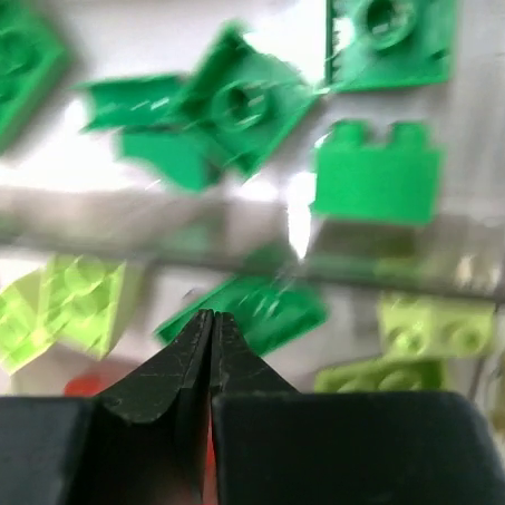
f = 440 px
Is the green block at (8, 60) sitting left or right of the top green brick at (385, 44) in the photo?
left
Can you tell whether the green block at (8, 60) is farther from the camera or closer to it than the top green brick at (385, 44)?
farther
